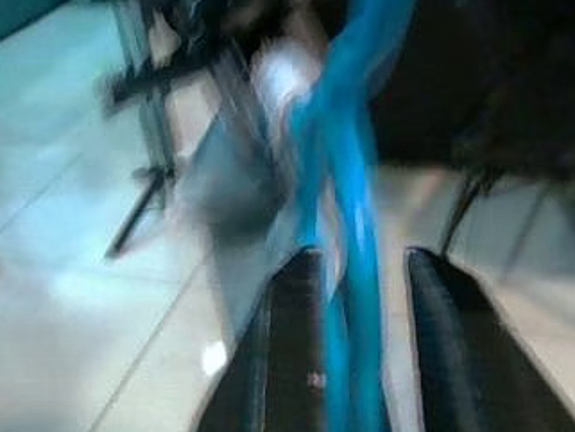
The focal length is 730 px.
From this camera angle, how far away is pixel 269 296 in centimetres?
8.9

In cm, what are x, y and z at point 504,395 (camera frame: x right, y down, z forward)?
(2.2, 1.8, 7.5)

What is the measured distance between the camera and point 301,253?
0.316ft

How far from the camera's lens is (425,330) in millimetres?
87

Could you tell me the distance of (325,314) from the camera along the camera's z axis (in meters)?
0.086

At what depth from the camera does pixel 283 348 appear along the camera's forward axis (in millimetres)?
79

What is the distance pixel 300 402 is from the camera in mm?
72

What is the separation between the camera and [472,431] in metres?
0.071

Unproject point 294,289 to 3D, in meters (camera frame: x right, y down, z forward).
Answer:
(0.001, 0.009, 0.088)

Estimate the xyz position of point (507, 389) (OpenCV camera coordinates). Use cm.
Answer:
(2.3, 1.8, 7.5)

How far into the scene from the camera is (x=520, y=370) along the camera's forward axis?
0.258 feet

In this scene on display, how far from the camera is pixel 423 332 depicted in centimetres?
8.8
